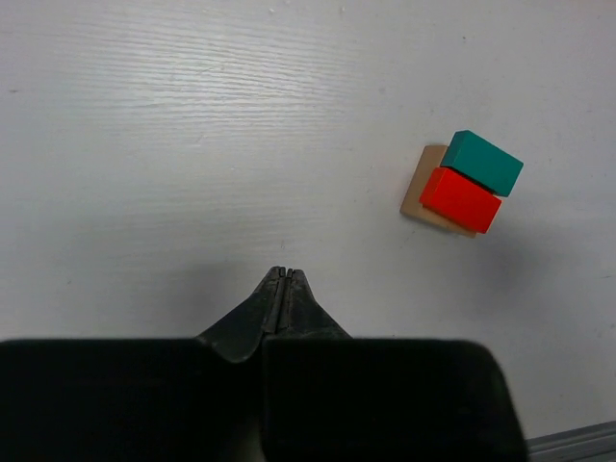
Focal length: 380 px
Is the gap between the camera and point [527, 219] smaller than 60cm? Return a boolean. -> true
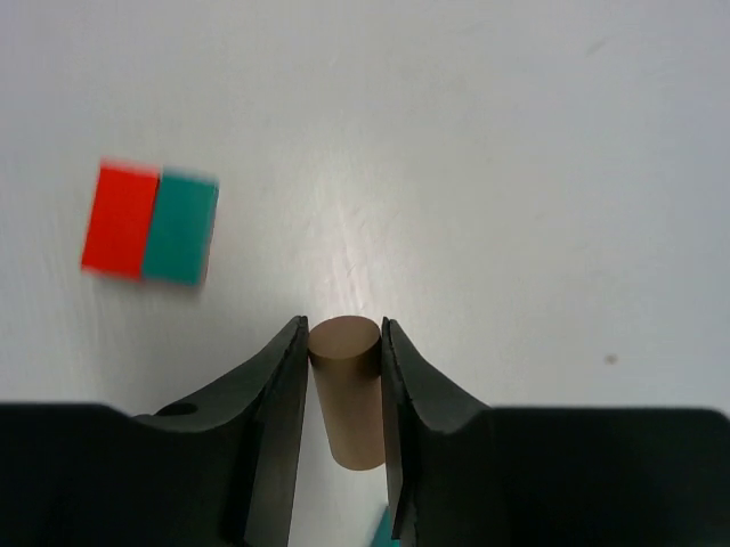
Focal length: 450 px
Is the gap between the camera and point [463, 229] smaller than 55cm? Return a boolean. -> true
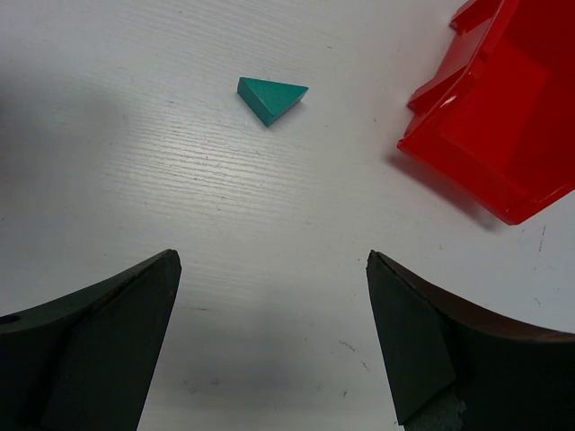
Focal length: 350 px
Is the gap between the camera and point [171, 243] smaller than 20cm? Return a boolean. -> false
